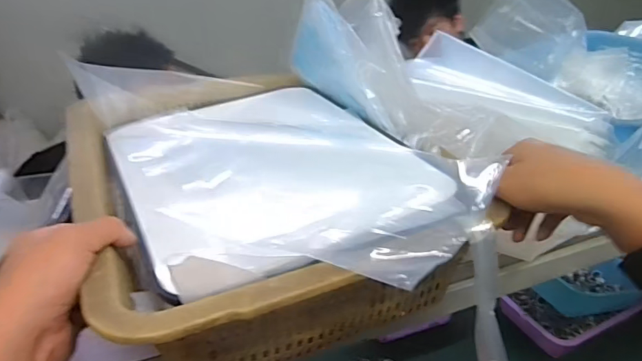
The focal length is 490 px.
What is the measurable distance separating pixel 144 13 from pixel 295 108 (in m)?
1.636

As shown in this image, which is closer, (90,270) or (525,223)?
(90,270)

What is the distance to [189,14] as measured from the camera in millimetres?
1928

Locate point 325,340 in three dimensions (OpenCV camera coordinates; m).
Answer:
(0.004, 0.109, 0.324)

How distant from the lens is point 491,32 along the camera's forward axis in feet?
2.087

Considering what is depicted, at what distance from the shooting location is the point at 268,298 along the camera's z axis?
25.6 cm

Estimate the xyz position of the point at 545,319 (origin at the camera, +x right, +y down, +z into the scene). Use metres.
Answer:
(0.454, 0.279, 0.904)

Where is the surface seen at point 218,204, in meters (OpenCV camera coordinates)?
(-0.067, 0.018, 0.345)

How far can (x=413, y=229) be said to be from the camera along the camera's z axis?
0.292 metres

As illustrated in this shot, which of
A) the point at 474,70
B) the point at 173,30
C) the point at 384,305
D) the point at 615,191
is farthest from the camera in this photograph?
the point at 173,30

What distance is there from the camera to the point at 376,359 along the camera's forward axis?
0.887 metres

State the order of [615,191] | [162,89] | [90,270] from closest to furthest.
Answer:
[615,191]
[90,270]
[162,89]

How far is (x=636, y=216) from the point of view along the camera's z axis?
241 mm

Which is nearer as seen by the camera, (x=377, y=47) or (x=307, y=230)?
(x=307, y=230)

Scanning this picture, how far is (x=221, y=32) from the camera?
196.0 cm

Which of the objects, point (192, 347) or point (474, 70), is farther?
point (474, 70)

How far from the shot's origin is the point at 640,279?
10.18 inches

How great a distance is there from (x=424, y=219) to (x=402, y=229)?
1.7 centimetres

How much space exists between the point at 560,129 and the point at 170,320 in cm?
38.2

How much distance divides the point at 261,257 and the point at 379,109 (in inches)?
8.13

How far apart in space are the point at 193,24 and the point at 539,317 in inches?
62.73

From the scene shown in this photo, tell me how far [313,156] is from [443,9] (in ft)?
3.913

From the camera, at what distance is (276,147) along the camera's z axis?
387mm
